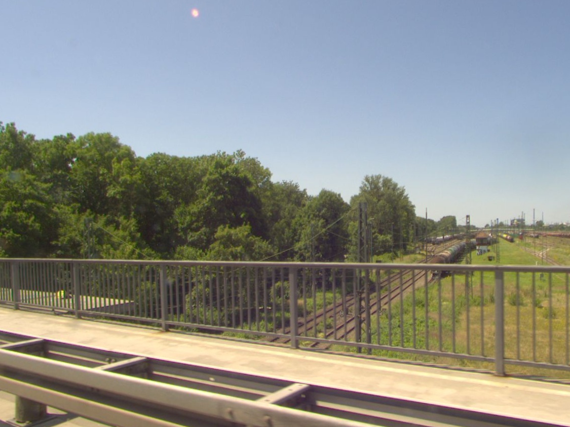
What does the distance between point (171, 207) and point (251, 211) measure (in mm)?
14053

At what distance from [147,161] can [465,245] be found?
49.3 m

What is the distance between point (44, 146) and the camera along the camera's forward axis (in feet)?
231

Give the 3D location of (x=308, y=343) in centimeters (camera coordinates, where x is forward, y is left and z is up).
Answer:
(4478, -222, -1146)

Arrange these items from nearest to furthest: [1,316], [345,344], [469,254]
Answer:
[1,316] → [345,344] → [469,254]

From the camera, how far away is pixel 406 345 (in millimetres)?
37173

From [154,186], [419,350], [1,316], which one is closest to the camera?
[1,316]

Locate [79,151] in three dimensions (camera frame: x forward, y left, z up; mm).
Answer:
(69313, 27224, 7778)

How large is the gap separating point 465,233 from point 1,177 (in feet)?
176

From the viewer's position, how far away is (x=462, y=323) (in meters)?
50.0

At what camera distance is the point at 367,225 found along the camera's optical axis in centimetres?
2541

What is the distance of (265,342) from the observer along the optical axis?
45.1m

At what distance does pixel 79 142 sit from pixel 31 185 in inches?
770

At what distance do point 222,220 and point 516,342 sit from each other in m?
42.6

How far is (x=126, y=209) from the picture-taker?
67328mm

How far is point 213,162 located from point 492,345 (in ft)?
165

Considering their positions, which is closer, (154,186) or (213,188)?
(213,188)

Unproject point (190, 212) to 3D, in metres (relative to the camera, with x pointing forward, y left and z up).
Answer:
(73.28, 13.48, 0.05)

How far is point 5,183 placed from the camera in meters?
52.6

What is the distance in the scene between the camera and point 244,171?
255ft

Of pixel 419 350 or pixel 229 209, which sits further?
pixel 229 209

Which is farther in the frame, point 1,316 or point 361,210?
point 361,210

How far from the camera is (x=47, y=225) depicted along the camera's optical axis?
2233 inches
